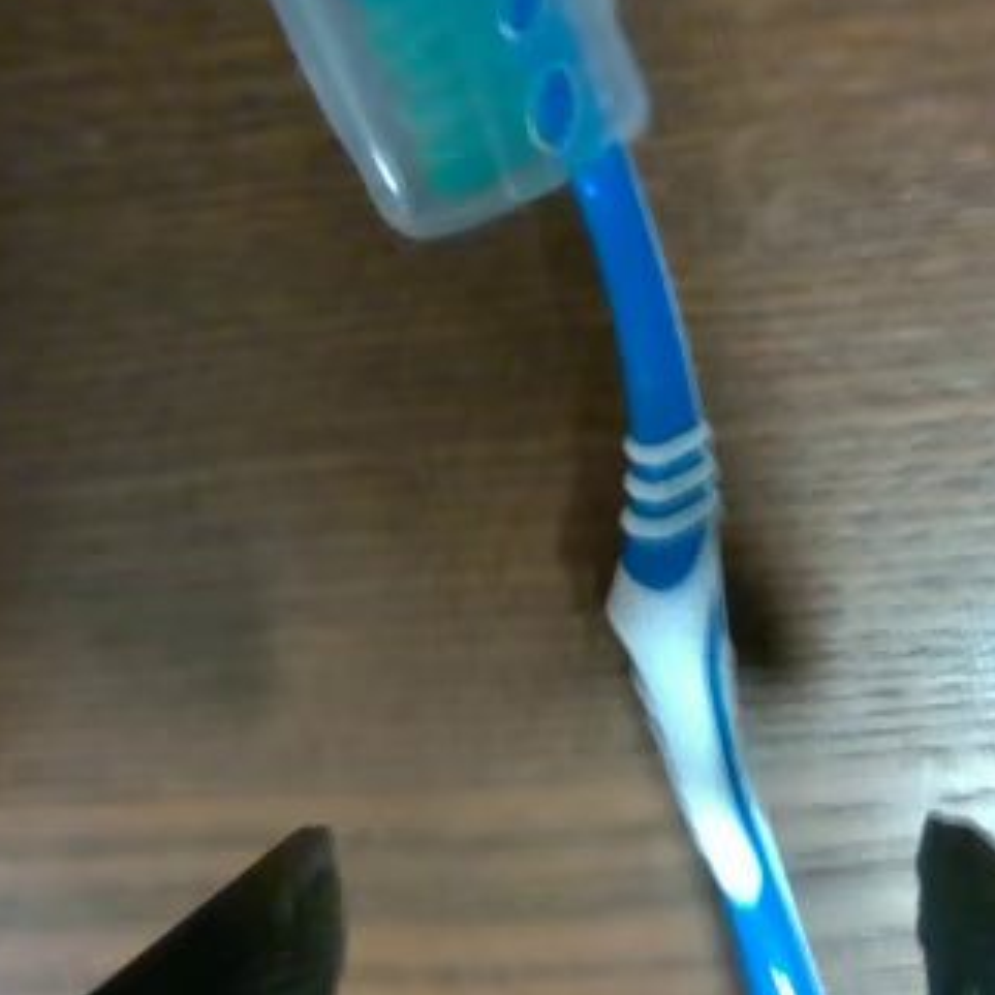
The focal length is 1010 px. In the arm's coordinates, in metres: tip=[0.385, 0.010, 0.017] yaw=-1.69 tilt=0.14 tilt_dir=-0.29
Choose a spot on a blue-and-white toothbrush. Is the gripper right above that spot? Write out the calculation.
Blue-and-white toothbrush: at (466, 57)
Going straight down, the gripper lands at: (600, 754)
Error right in the picture ≈ -0.012 m
Error up in the picture ≈ 0.074 m
Picture right, in the arm's axes = (cos(yaw), sin(yaw)) = (cos(-1.69), sin(-1.69)) = (-0.119, -0.993)
Picture up, in the arm's axes = (-sin(yaw), cos(yaw)) = (0.993, -0.119)
Move = error right · picture right + error up · picture up = -0.012 · (-0.119, -0.993) + 0.074 · (0.993, -0.119) = (0.075, 0.003) m
Goal = tip + move = (0.385, 0.010) + (0.075, 0.003) = (0.460, 0.013) m
Length of the move = √(0.075² + 0.003²) = 0.075 m
Lined up (within 0.02 m)? 0.075 ≥ 0.02, so no
